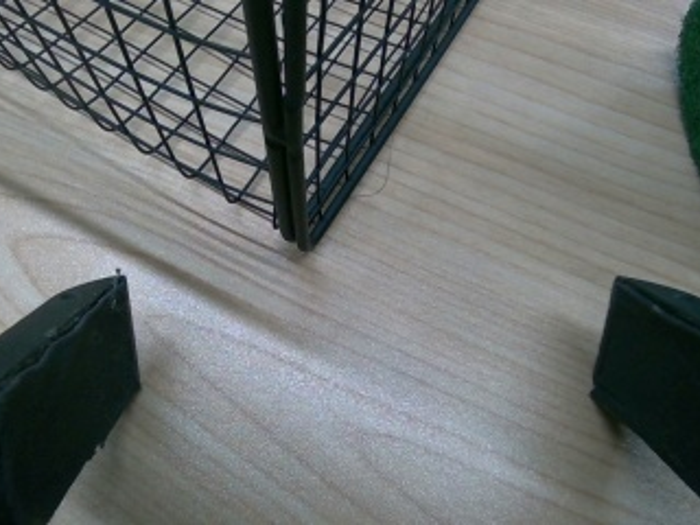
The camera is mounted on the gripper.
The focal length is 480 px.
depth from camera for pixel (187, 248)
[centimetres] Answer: 10.6 cm
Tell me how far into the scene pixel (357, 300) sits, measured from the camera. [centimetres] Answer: 10.2 cm
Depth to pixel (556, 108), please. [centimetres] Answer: 13.1 cm
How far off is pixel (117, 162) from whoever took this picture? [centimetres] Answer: 11.6 cm
